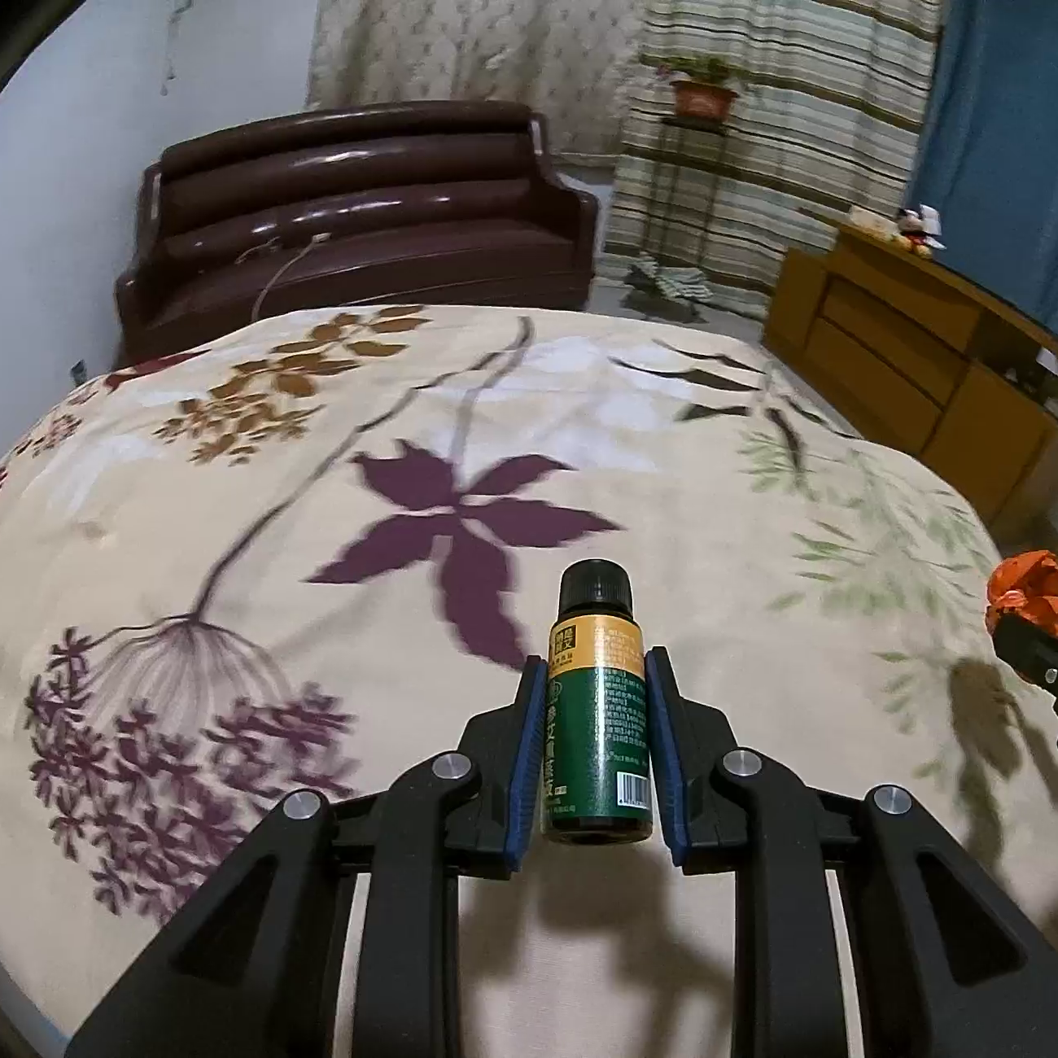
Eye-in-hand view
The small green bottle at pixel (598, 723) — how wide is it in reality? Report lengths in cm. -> About 2.2 centimeters across.
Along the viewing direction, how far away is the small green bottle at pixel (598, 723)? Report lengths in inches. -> The depth is 3.8 inches.
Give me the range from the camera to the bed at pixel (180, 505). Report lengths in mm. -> About 190 millimeters from the camera.
